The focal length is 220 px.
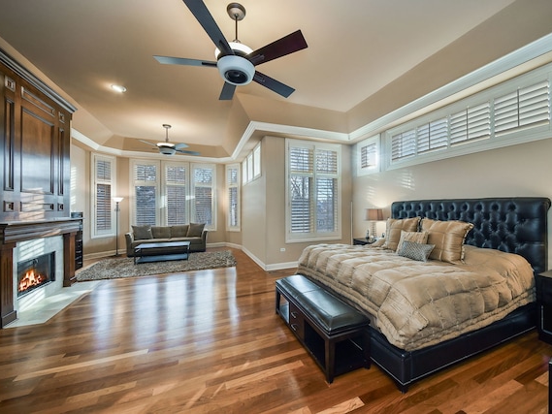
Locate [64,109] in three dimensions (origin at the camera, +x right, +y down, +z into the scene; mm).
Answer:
(-3567, -1660, 3954)

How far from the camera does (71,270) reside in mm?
4204

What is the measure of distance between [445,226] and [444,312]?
1.41 metres

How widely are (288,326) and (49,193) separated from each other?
402cm

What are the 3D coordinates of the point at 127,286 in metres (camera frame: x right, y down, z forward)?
(-2.59, 1.40, 4.05)

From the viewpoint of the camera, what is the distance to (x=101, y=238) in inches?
264

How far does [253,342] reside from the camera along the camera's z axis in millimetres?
2305

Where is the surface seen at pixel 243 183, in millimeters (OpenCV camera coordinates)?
(-1072, -777, 7566)

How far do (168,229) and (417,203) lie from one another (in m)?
6.81

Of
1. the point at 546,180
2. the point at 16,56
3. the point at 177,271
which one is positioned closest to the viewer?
the point at 546,180

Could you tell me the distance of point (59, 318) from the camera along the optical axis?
2951 millimetres

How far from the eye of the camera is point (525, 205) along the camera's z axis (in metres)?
2.47

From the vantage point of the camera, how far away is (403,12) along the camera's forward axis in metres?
2.42

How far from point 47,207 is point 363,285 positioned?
4529mm

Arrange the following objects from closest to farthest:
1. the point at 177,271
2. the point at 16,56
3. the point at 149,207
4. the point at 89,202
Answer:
the point at 16,56
the point at 177,271
the point at 89,202
the point at 149,207

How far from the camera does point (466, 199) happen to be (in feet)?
10.3

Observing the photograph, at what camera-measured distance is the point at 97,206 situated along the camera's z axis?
21.8ft

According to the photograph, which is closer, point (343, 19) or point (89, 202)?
point (343, 19)

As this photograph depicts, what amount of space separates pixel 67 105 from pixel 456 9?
18.9 ft

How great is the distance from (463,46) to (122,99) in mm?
5639

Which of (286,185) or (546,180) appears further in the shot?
(286,185)

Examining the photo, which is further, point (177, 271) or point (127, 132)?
point (127, 132)

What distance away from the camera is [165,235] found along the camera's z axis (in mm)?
7149
